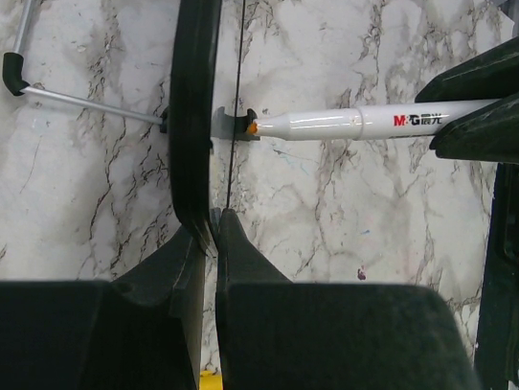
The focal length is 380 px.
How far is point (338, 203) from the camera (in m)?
0.314
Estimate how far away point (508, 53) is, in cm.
10.4
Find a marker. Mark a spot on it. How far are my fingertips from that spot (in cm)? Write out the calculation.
Where the fingertips would meet: at (214, 218), depth ≈ 14.9 cm
Marker: at (410, 120), depth ≈ 10.4 cm
Forward = object depth − fingertip depth = 10.4 − 14.9 = -4.5 cm
Right of the fingertips ≈ 5.7 cm
Down from the fingertips ≈ -3.3 cm
Distance = √(forward² + right² + down²) = √((-4.5)² + 5.7² + (-3.3)²) = 8.0 cm
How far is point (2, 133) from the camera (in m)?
0.224
